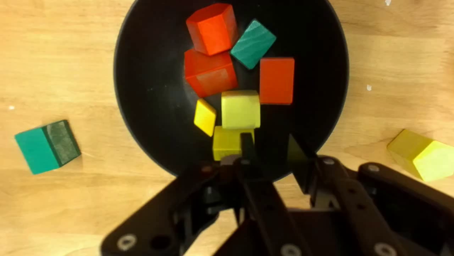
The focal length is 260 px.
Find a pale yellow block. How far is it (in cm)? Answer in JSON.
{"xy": [241, 110], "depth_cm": 20.9}
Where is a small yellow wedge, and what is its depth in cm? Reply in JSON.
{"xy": [205, 117], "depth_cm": 23.4}
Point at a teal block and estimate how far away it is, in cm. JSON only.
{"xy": [253, 44], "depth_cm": 21.2}
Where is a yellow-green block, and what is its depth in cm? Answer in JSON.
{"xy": [227, 140], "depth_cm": 21.1}
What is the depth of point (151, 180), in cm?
28.1
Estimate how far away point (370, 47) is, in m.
0.245
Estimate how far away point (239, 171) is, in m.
0.118
